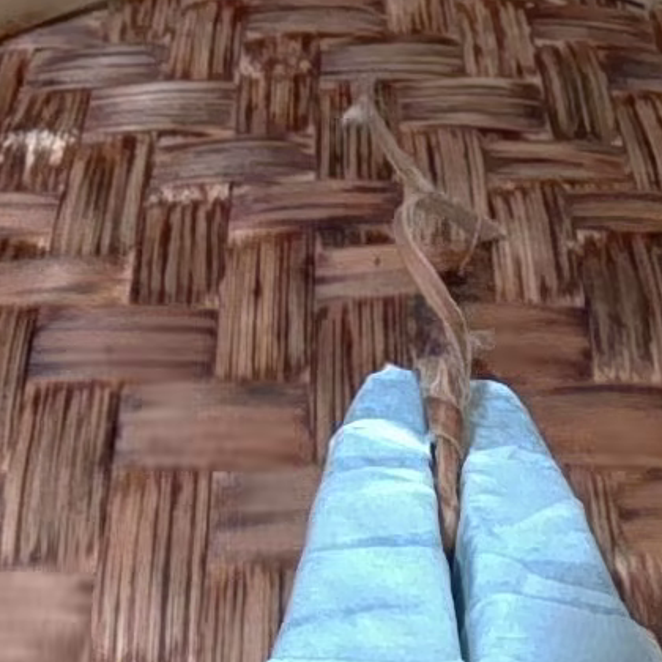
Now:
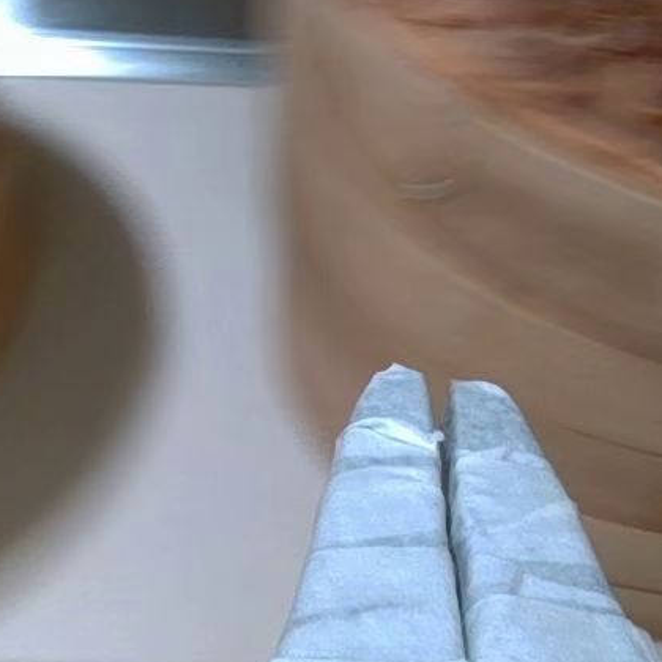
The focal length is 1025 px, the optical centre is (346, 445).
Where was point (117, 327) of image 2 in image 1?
out of view
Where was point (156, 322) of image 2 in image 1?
out of view
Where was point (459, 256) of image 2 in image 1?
out of view
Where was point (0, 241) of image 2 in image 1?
out of view
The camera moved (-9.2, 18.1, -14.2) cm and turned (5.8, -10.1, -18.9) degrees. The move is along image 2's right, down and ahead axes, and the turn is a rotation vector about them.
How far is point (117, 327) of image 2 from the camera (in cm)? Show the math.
In image 1: out of view, so can't triangulate
Estimated depth ≈ 37.8 cm
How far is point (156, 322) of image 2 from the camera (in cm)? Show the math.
In image 1: out of view, so can't triangulate
Estimated depth ≈ 38.0 cm
